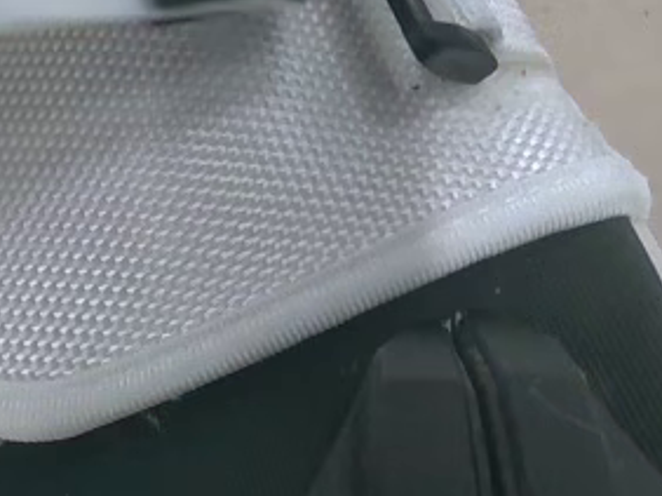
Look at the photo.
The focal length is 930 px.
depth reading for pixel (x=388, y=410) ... 7 cm.
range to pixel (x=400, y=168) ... 10 cm.
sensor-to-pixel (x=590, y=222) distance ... 10 cm.
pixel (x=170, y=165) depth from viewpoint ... 10 cm.
